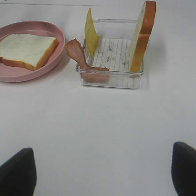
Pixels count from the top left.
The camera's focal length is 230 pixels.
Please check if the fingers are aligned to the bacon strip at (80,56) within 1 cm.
Nope
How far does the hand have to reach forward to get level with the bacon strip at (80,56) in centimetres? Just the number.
35.2
